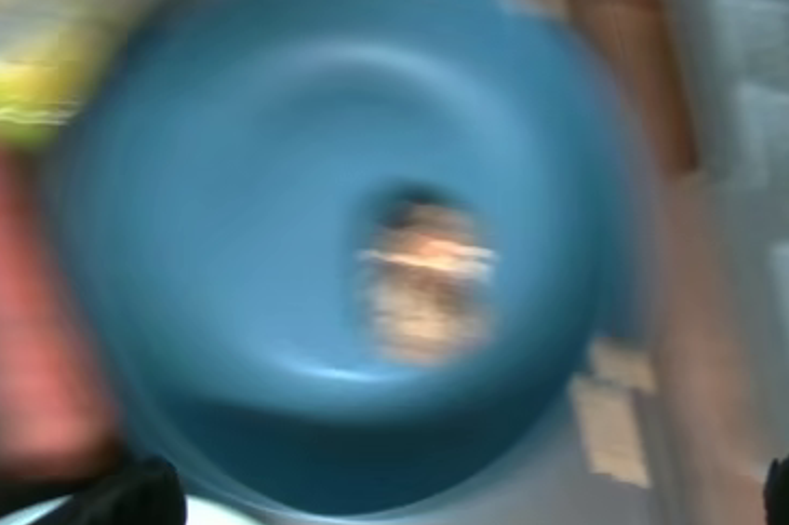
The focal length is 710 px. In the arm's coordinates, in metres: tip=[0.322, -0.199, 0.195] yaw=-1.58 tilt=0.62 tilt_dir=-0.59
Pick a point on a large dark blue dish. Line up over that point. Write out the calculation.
Large dark blue dish: at (346, 83)
Spot straight below the gripper: (292, 349)
Offset right in the picture: about 0.018 m
Offset up in the picture: about 0.107 m
Picture right, in the arm's axes = (cos(yaw), sin(yaw)) = (cos(-1.58), sin(-1.58)) = (-0.009, -1.000)
Picture up, in the arm's axes = (-sin(yaw), cos(yaw)) = (1.000, -0.009)
Move = offset right * picture right + offset up * picture up = 0.018 * (-0.009, -1.000) + 0.107 * (1.000, -0.009) = (0.107, -0.019) m
Target = tip + move = (0.322, -0.199) + (0.107, -0.019) = (0.429, -0.218) m
Distance to move = sqrt(0.107^2 + (-0.019)^2) = 0.109 m
Lined up to begin with (within 0.02 m)? 0.109 >= 0.02, so no
